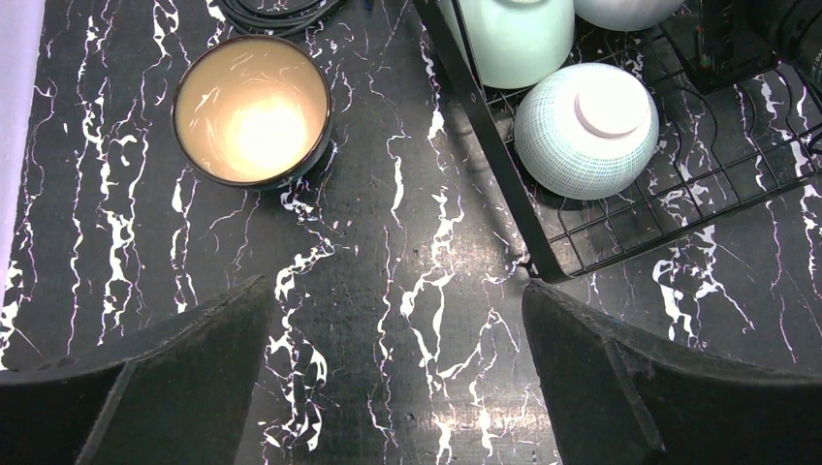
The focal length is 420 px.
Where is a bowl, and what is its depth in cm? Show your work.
Location: (252, 97)
Edge pixels: (172, 111), (330, 111)
Span in the image = 330 - 172 = 158 px
Actual span ≈ 12.2 cm
Depth = focal length × actual span / span in the image = 420 × 12.2 / 158 = 32.4 cm
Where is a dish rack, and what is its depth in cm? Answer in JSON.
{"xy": [741, 133], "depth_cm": 37.0}
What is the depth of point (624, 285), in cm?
35.0
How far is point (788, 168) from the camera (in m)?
0.363
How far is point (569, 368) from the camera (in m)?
0.108
